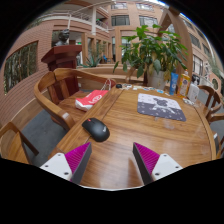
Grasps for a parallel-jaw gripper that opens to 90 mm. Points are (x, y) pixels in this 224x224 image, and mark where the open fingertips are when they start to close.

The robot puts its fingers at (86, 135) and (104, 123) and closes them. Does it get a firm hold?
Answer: Yes

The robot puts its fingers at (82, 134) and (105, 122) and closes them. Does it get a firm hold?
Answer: Yes

